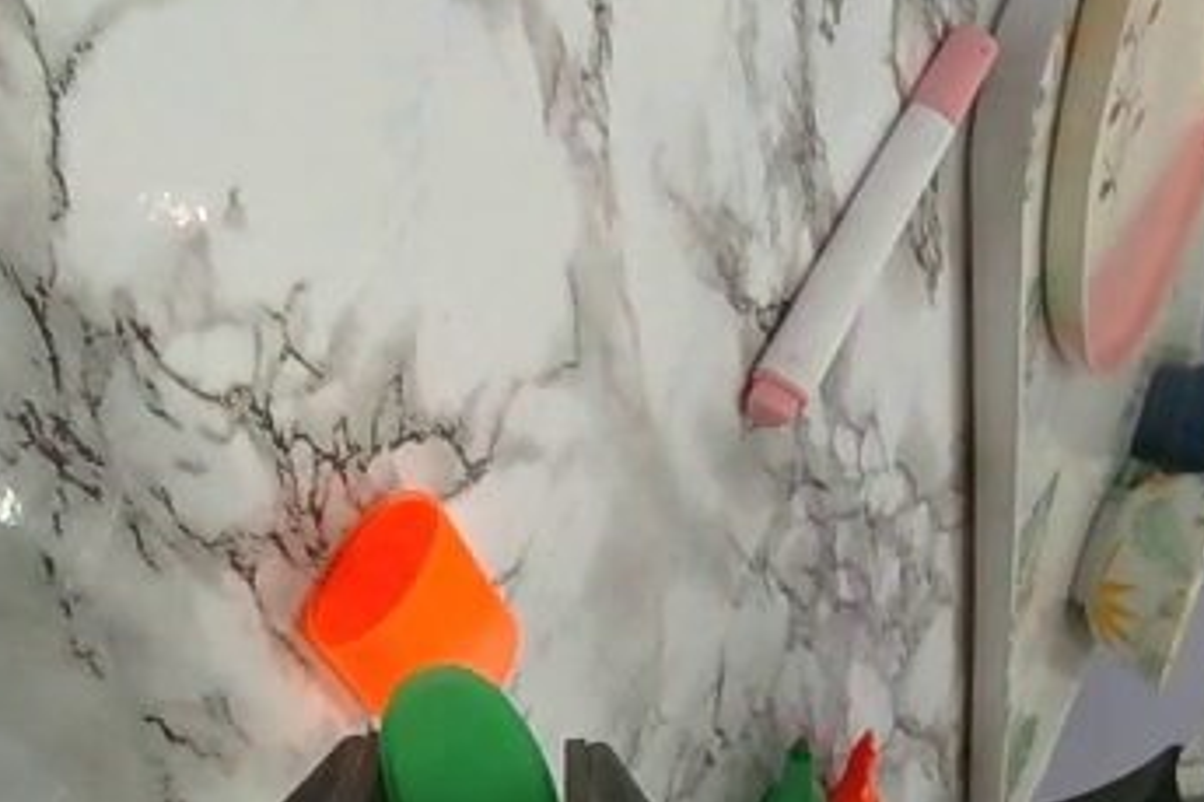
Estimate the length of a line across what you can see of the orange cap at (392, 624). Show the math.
Real size ≈ 2.5 cm
Endpoints: (333, 665), (478, 567)
Size in pixels = sqrt((478 - 333)^2 + (665 - 567)^2) = 175 px
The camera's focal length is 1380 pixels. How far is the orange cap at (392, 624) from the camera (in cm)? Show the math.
Depth = focal length * real size / size in pixels = 1380 * 2.5 / 175 = 19.7 cm
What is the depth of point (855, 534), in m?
0.382
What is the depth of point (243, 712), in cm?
18.1
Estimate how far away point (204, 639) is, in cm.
17.1
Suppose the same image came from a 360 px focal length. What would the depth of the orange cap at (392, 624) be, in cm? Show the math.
Depth = focal length * real size / size in pixels = 360 * 2.5 / 175 = 5.1 cm
